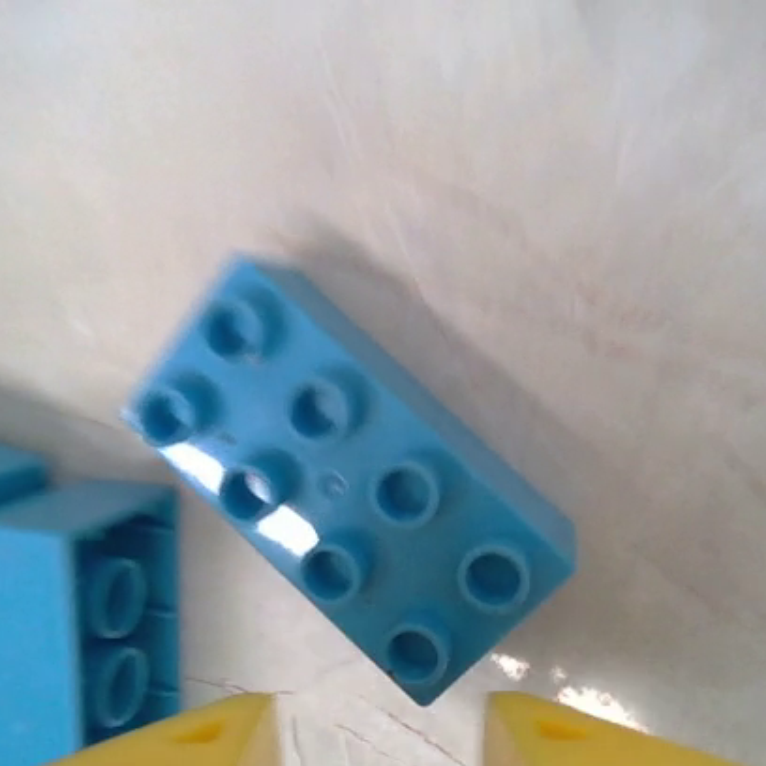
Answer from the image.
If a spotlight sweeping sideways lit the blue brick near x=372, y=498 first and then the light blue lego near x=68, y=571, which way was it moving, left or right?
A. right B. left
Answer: B
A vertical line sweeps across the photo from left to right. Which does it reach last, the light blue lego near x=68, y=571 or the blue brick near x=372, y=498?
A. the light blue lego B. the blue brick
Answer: B
